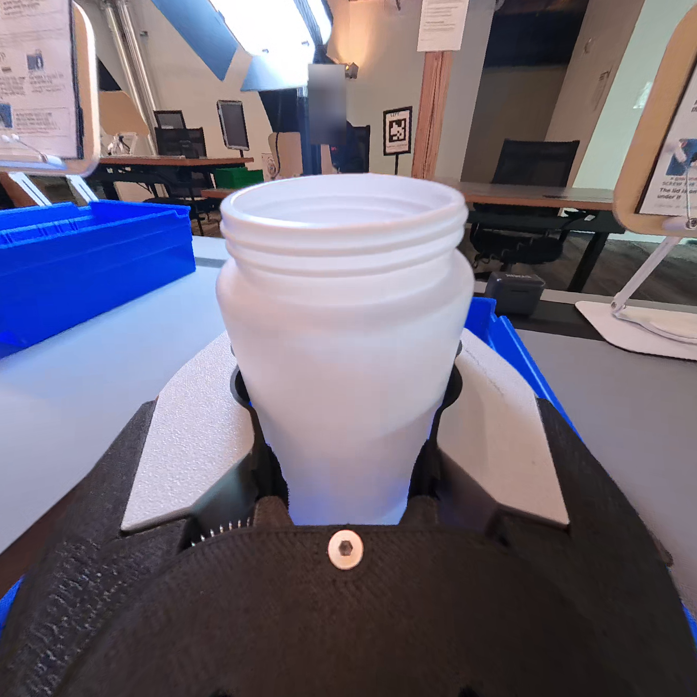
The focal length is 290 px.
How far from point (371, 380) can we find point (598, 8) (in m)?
6.448

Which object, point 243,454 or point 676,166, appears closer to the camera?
point 243,454

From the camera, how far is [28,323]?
1.019 ft

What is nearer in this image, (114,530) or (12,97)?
(114,530)

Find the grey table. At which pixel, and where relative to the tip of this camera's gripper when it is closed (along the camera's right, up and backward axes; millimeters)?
(113, 369), offset (-232, -31, -146)

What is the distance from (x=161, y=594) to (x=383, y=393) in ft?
0.176

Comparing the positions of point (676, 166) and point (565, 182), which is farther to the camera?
point (565, 182)

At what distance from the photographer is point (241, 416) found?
8.0 centimetres

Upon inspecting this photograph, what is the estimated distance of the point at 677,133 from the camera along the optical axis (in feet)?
1.085

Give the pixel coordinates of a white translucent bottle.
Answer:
(345,320)

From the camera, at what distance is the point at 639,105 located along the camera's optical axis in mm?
3147

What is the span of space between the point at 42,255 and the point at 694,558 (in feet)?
2.002

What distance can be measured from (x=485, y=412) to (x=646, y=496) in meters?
0.269

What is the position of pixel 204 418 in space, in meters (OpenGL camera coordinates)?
(-0.039, -0.019, -0.079)

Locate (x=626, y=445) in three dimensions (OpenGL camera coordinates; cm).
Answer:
(25.9, -9.0, -27.3)

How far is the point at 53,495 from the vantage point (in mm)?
184

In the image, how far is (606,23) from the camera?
3.432 meters

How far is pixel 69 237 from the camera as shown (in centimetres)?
32.4

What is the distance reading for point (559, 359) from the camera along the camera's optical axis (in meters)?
0.384

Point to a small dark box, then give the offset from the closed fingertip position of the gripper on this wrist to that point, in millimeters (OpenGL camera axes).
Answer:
(514, 292), offset (263, 79, -318)
